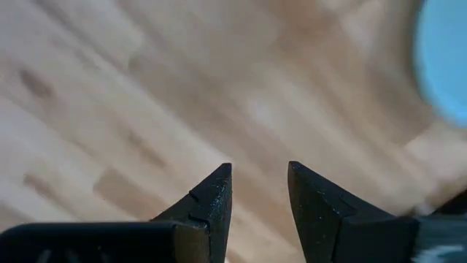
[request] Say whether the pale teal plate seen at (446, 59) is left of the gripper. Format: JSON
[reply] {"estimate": false}
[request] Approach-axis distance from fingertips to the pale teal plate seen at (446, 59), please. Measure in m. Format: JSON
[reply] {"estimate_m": 0.118}
